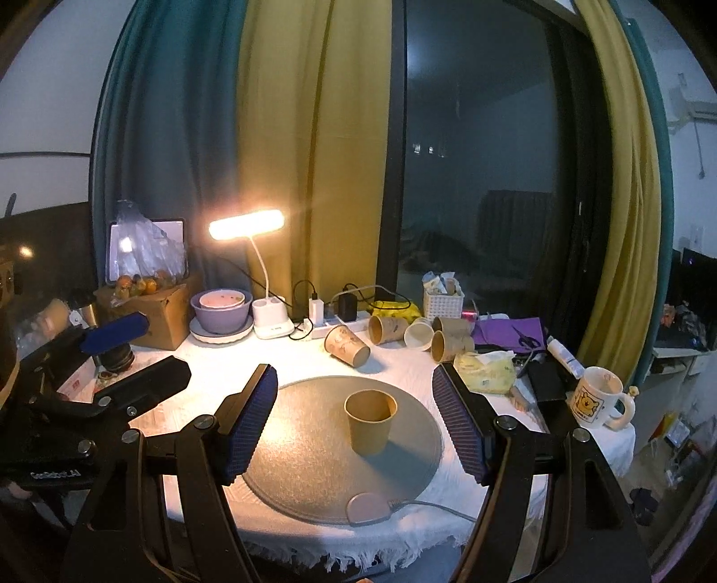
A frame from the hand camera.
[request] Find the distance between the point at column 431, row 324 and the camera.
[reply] 27.5in
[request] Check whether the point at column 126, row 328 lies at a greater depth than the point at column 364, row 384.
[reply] nope
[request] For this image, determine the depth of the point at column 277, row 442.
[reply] 14.2in
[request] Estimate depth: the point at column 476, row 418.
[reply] 3.1in
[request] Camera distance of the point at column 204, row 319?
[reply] 24.1in
